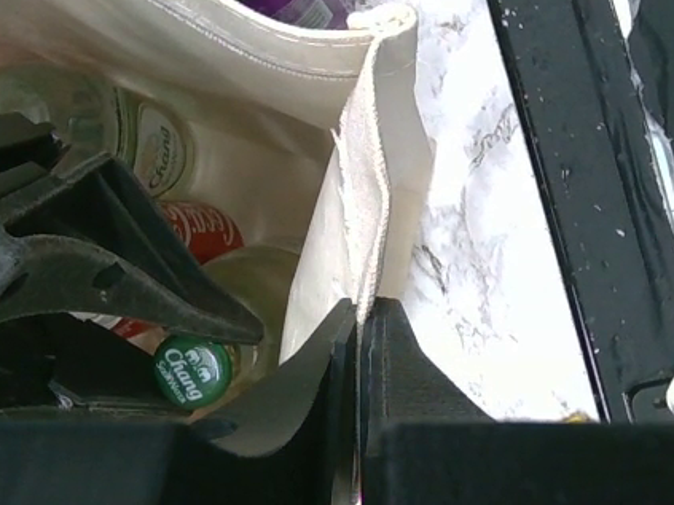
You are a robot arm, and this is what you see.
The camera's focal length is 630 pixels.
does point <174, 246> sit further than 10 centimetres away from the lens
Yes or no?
yes

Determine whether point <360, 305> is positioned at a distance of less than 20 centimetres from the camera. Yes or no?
yes

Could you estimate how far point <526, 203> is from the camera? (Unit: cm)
34.6 centimetres

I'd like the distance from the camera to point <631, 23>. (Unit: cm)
32.6 centimetres

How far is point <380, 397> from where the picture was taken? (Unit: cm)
8.7 centimetres

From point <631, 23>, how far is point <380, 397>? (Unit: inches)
12.6 inches

